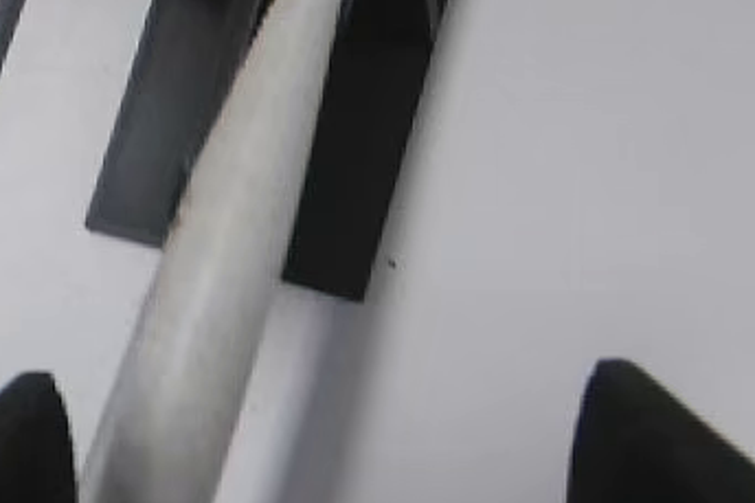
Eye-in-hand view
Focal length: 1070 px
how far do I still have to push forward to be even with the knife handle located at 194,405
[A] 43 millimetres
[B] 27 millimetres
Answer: [B]
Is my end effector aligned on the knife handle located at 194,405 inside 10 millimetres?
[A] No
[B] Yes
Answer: [A]
